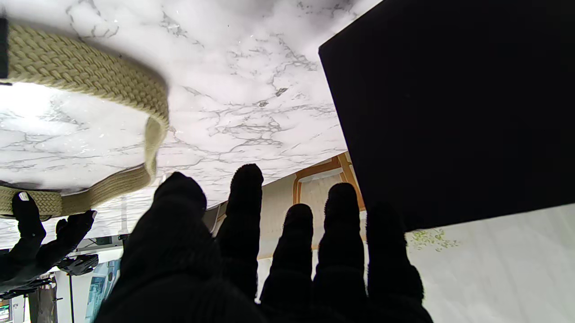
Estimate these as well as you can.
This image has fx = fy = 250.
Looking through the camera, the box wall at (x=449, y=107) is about 0.133 meters away.
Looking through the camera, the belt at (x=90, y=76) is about 0.142 meters away.
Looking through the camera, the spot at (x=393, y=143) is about 0.151 meters away.
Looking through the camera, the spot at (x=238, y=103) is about 0.238 meters away.
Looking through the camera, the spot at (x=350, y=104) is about 0.169 meters away.
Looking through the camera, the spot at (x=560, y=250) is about 0.375 meters away.
